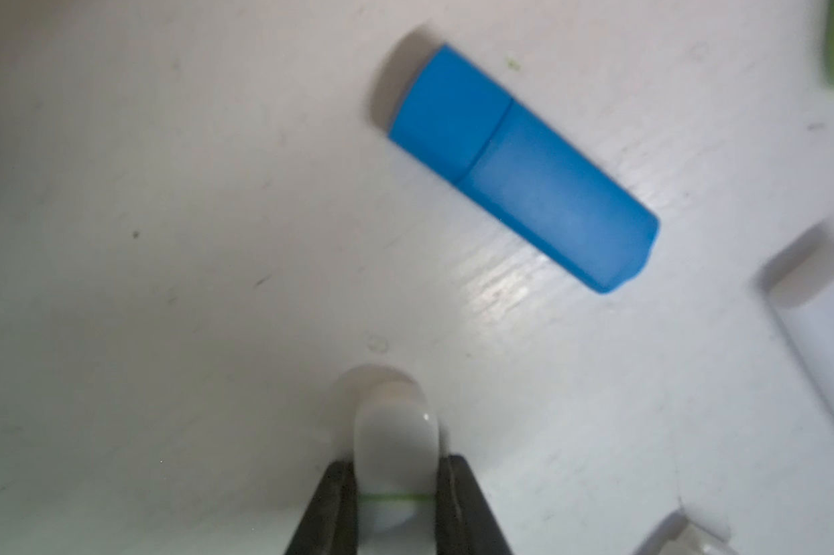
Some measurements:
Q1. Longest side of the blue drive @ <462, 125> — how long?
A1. about 4.8 cm

